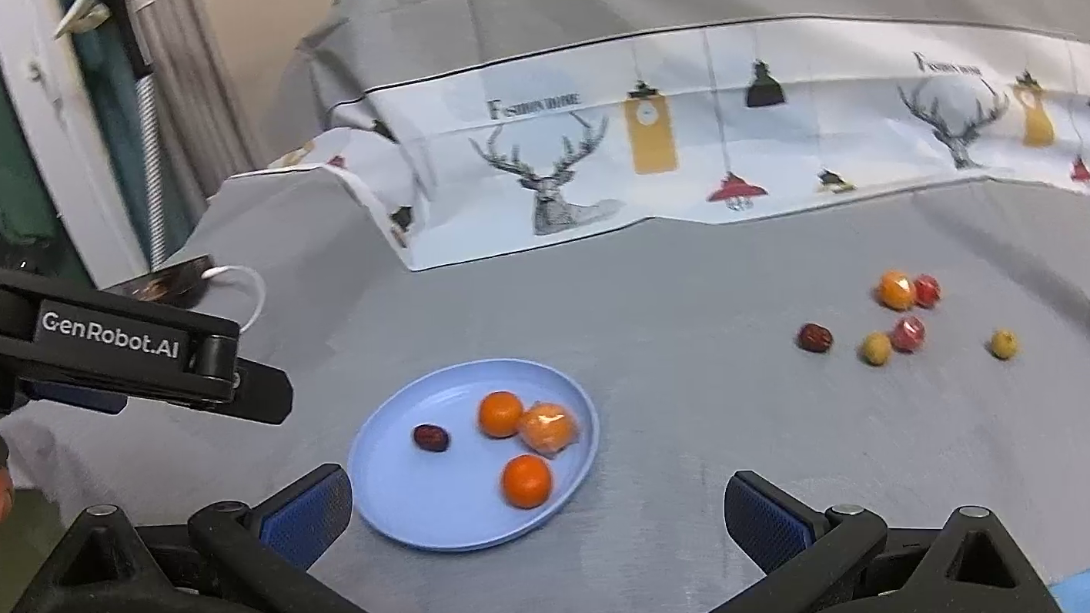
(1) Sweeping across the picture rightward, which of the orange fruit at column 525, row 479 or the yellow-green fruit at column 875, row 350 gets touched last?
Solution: the yellow-green fruit
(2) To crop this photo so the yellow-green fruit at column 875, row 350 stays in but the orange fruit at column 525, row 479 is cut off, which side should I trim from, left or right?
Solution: left
